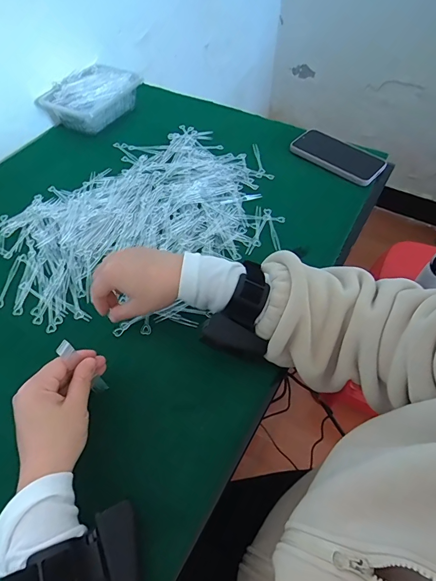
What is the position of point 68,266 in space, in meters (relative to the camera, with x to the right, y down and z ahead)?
(-0.208, -0.033, 0.496)

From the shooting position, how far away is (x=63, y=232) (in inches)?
20.54

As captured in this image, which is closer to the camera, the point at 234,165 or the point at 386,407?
the point at 386,407

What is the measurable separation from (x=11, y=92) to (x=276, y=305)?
632mm

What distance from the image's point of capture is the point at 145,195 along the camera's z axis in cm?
57.5

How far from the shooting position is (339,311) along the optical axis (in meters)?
0.37

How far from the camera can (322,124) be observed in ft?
5.38

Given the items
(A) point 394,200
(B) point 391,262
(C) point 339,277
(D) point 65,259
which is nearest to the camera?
(C) point 339,277

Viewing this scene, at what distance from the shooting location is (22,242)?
526mm

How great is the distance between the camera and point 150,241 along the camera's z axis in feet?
1.70

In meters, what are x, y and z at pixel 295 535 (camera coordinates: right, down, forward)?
(0.062, 0.195, 0.284)

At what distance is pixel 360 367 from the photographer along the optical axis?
14.43 inches

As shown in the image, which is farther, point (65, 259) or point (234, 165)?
point (234, 165)

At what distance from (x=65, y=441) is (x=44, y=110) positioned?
0.62 metres

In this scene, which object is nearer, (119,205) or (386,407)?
(386,407)

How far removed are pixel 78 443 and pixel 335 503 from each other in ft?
0.73

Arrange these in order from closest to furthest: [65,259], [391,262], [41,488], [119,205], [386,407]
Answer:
[41,488], [386,407], [65,259], [119,205], [391,262]

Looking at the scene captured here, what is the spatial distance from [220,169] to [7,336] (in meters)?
0.41

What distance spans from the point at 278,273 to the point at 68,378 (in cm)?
24.0

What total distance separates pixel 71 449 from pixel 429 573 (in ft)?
0.89

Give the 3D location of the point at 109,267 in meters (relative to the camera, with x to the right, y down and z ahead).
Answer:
(-0.112, -0.024, 0.371)

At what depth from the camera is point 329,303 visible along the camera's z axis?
0.37 m

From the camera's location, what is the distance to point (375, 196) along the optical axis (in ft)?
1.92
